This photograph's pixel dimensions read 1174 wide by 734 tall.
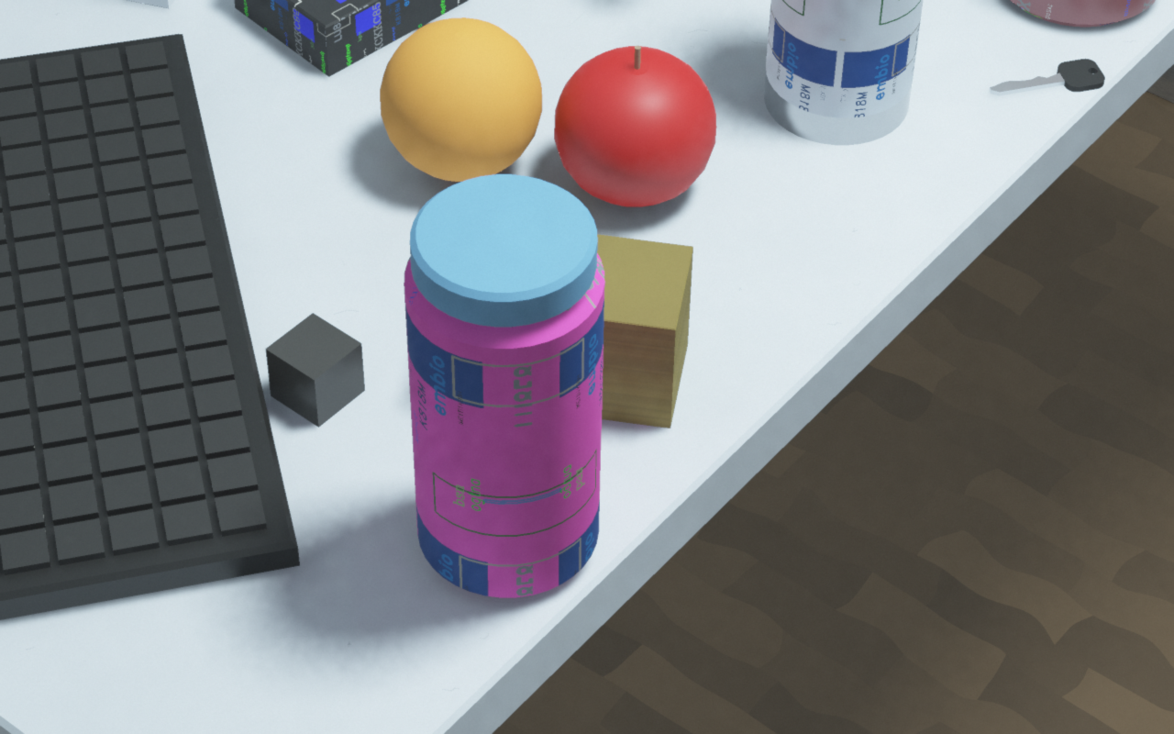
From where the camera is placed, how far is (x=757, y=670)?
190.8cm

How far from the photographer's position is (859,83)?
3.439ft

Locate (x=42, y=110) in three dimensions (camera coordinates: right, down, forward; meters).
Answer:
(-0.228, -0.107, 1.060)

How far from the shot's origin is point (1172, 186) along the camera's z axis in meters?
2.301

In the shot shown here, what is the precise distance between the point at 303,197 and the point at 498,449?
0.248 metres

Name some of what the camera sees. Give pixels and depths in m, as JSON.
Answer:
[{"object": "keyboard", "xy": [123, 341], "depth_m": 0.960}, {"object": "jar", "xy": [505, 383], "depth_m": 0.812}]

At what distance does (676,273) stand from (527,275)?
152mm

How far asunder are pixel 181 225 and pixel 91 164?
2.17 inches

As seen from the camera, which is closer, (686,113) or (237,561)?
(237,561)

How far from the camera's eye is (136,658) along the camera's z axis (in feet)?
2.872

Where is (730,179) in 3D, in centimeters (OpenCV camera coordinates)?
(6.0, -7.8, 105.5)

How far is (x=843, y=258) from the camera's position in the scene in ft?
3.354

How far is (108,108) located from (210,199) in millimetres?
71

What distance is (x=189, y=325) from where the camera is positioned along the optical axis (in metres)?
0.967

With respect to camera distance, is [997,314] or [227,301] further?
[997,314]

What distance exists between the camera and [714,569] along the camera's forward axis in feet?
6.485

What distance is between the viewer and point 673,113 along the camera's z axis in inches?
39.45

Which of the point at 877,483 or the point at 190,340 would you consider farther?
the point at 877,483
